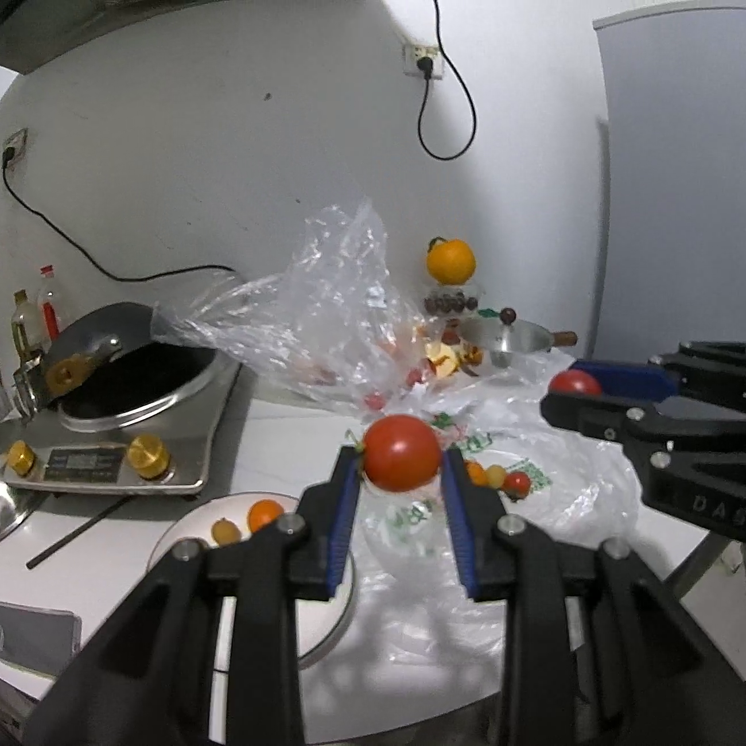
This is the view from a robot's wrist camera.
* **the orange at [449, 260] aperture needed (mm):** 94
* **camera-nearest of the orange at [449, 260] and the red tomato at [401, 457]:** red tomato
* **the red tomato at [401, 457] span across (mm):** 26
